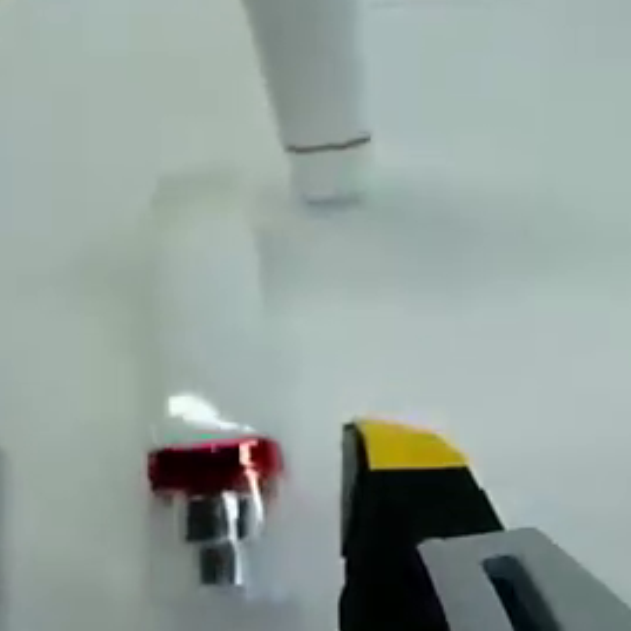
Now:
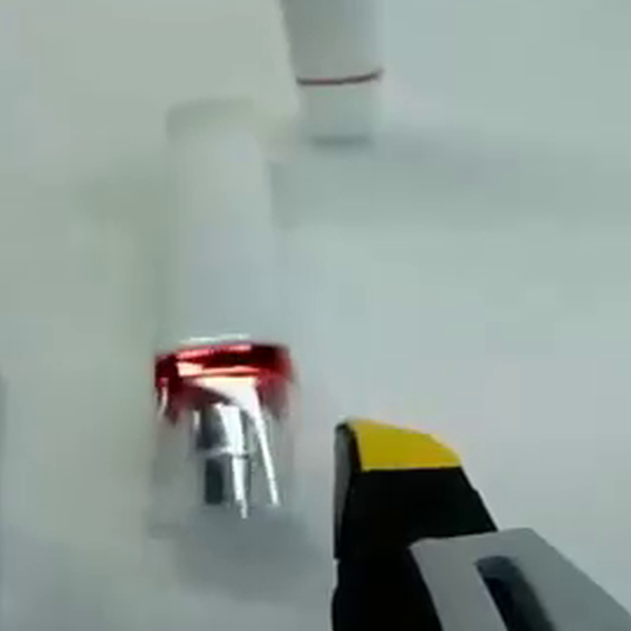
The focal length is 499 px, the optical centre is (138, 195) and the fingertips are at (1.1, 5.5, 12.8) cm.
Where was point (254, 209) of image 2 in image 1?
[243, 292]
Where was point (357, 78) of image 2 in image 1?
[345, 144]
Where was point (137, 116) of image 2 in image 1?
[126, 181]
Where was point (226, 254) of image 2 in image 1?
[218, 344]
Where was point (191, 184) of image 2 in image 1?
[182, 269]
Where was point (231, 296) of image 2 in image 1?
[220, 384]
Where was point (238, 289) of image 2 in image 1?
[228, 375]
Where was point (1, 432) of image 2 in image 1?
[3, 510]
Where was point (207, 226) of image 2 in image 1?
[199, 314]
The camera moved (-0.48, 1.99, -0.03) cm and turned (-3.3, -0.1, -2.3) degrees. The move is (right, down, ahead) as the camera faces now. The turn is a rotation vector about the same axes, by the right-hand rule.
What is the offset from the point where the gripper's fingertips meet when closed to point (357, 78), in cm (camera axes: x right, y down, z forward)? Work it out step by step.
In image 1: (345, 144)
Lens distortion: too large to triangulate
Depth by eye ~ 19.4 cm
Right of the camera ~ 9.3 cm
Down from the camera ~ -5.0 cm
From the fingertips = (right, down, depth) - fingertips = (9.3, -5.0, 19.4) - (1.1, 5.5, 12.8) = (8.2, -10.5, 6.6) cm
Between the fingers? no
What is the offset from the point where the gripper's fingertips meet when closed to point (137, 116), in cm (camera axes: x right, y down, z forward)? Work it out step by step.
In image 1: (126, 181)
Lens distortion: small
Without the rotation = (126, 181) rotated by (3.3, 0.1, 2.3) degrees = (128, 152)
Disparity in y = 152 - 116 = 36 px
Pixels from centre = 152 - 195 = -43 px
Depth = (focal length * move down - pixels from centre * move ahead) / disparity = (499 * 1.99 - (-43) * (-0.03)) / 36 = (993.01 - 1.29) / 36 = 991.72 / 36 = 27.5 cm
Right of the camera = (x - centre x) * depth / focal length = (137 - 138) * 27.5 / 499 = -0.1 cm
Down from the camera = (y - centre y) * depth / focal length = (116 - 195) * 27.5 / 499 = -4.4 cm
From the fingertips = (right, down, depth) - fingertips = (-0.1, -4.4, 27.5) - (1.1, 5.5, 12.8) = (-1.2, -9.9, 14.7) cm
Between the fingers? no
